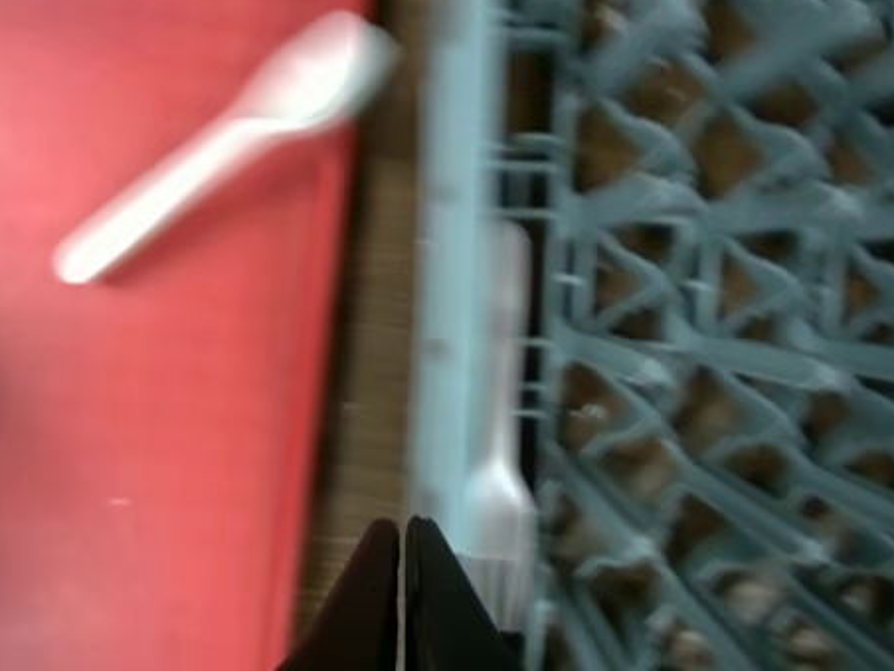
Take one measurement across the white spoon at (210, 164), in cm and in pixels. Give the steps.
Physical span ≈ 17.2 cm
Edge pixels: (65, 282), (380, 29)
Span in the image = √((380 - 65)² + (282 - 29)²) = 404 px
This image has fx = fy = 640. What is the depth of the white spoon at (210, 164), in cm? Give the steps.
Distance from the camera = focal length × physical span / span in the image = 640 × 17.2 / 404 = 27.2 cm
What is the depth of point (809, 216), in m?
0.258
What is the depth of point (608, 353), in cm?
26.4
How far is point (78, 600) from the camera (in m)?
0.283
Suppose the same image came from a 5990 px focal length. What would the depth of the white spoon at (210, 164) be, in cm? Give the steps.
Distance from the camera = focal length × physical span / span in the image = 5990 × 17.2 / 404 = 255.0 cm
